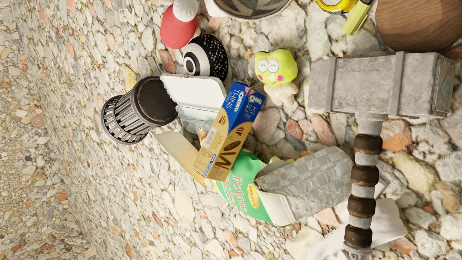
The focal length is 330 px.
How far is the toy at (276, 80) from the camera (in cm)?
62.4
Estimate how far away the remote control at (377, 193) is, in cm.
60.3
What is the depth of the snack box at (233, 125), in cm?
69.0
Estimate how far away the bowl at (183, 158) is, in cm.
91.1
